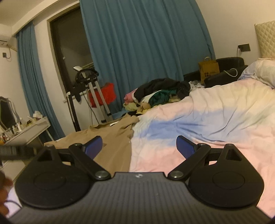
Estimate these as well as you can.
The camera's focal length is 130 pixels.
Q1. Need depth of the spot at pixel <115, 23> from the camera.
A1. Roughly 1.41 meters

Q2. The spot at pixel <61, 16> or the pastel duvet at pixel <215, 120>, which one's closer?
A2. The pastel duvet at pixel <215, 120>

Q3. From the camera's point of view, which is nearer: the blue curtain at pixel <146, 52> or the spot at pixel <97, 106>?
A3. The spot at pixel <97, 106>

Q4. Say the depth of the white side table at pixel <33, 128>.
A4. Roughly 1.22 meters

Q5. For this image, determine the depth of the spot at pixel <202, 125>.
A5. Roughly 0.41 meters

